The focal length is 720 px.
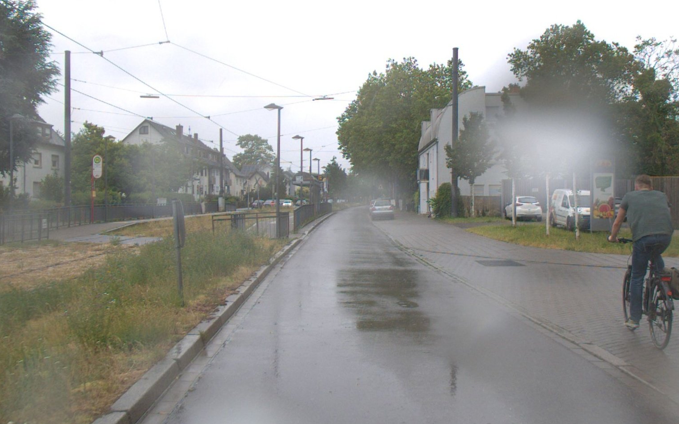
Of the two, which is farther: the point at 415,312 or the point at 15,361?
the point at 415,312

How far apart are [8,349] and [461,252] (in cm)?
1526

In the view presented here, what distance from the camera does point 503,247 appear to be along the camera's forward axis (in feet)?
69.4

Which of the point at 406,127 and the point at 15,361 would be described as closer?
the point at 15,361

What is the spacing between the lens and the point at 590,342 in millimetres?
7669

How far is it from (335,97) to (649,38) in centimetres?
2111

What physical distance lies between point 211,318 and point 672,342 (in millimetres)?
4948

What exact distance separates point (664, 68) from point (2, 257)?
142ft

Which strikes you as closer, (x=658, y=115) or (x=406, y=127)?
(x=658, y=115)

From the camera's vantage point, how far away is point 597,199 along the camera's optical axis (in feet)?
98.2

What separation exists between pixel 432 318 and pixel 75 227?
29.5m

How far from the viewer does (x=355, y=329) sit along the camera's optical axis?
27.6ft

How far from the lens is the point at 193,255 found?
11.7 metres

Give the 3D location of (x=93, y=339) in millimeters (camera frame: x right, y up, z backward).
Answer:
(-2383, -1180, -7083)

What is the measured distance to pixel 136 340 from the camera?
22.9 feet

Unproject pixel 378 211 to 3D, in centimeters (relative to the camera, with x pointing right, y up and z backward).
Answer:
(294, 5, -5394)

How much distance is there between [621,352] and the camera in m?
7.03

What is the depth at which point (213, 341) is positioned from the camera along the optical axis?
7.76m

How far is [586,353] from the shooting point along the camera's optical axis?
7.13 m

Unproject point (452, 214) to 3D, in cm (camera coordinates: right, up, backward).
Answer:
(766, -15, -4881)

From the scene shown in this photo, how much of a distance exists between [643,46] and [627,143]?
6189 mm

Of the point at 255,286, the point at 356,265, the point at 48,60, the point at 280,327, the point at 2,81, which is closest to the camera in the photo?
the point at 280,327

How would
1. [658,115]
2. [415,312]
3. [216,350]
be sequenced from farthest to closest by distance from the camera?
[658,115], [415,312], [216,350]
